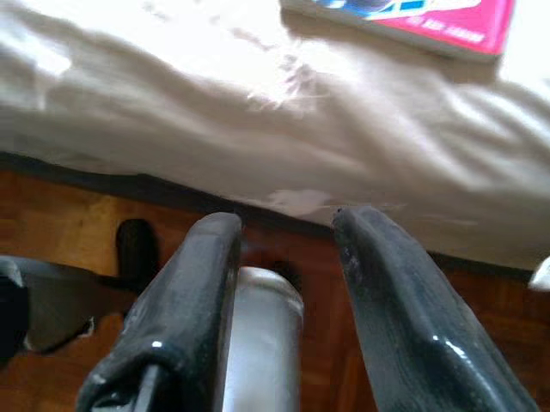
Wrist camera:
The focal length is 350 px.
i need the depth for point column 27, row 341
Around 37.1 cm.

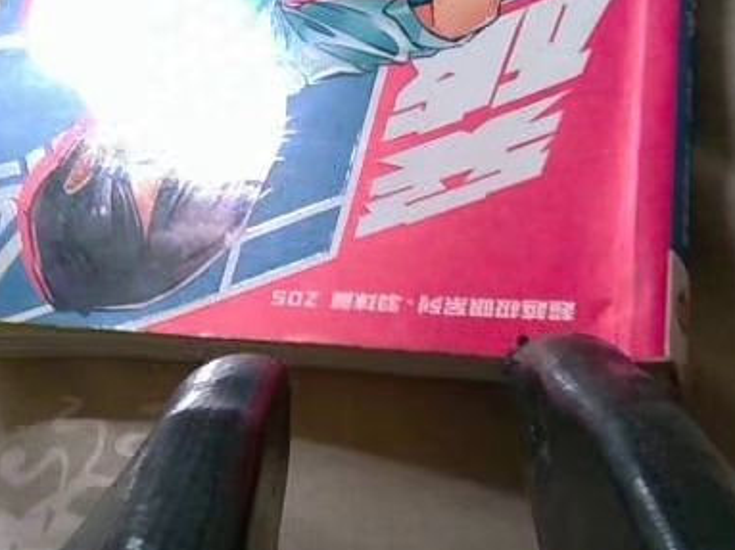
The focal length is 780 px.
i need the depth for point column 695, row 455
Around 7.3 cm.

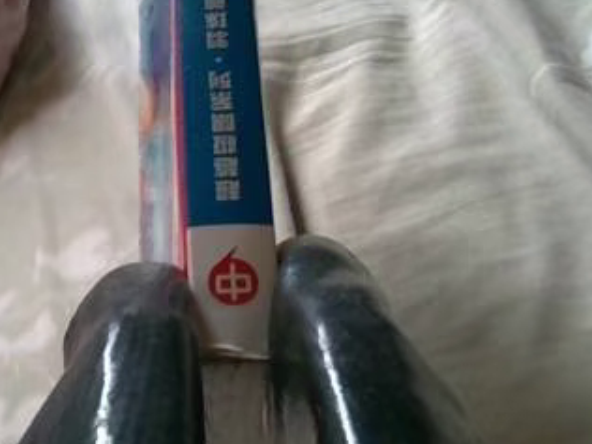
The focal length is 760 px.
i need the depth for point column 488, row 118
Around 33.6 cm.

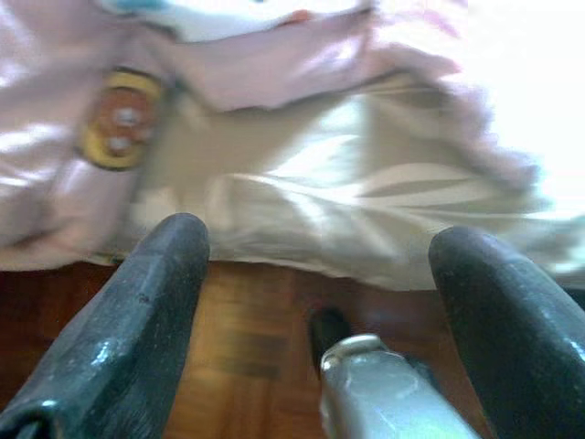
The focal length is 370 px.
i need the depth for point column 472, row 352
Around 8.2 cm.

